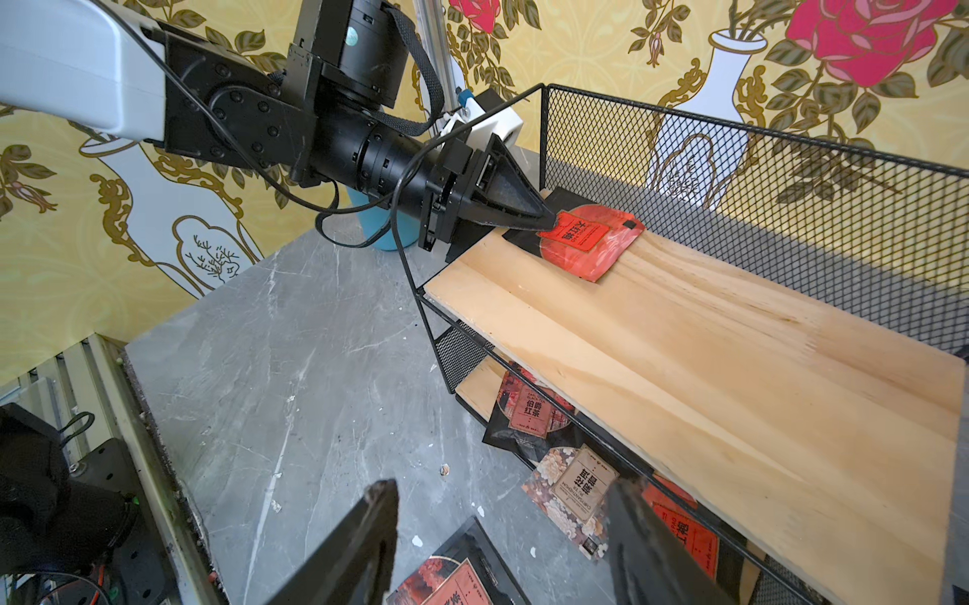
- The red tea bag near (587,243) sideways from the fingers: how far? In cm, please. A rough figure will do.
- right: 7 cm
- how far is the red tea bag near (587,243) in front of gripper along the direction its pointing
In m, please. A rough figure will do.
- 0.19 m
